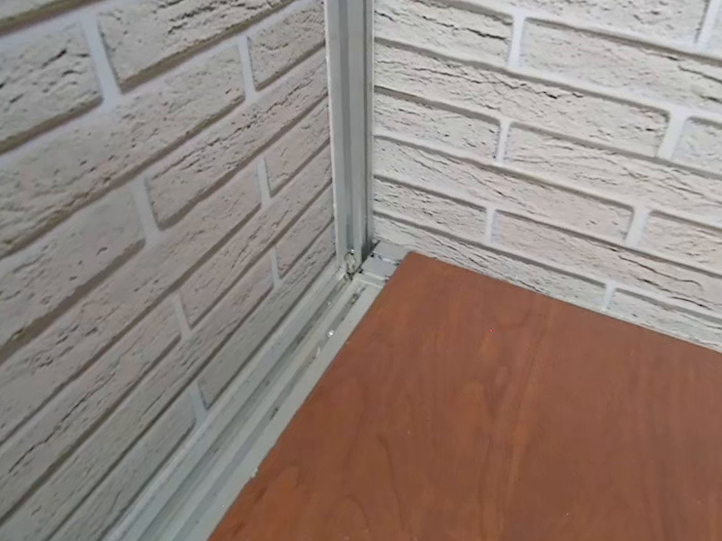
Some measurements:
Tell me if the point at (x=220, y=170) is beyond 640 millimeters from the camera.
No.

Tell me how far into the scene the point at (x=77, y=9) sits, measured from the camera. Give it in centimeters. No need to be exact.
31 centimeters.

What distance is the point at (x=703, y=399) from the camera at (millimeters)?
464 millimeters.

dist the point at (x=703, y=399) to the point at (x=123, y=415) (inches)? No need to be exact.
19 inches.

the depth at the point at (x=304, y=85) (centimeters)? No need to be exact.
51 centimeters.

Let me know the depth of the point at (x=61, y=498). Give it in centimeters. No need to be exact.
40 centimeters.

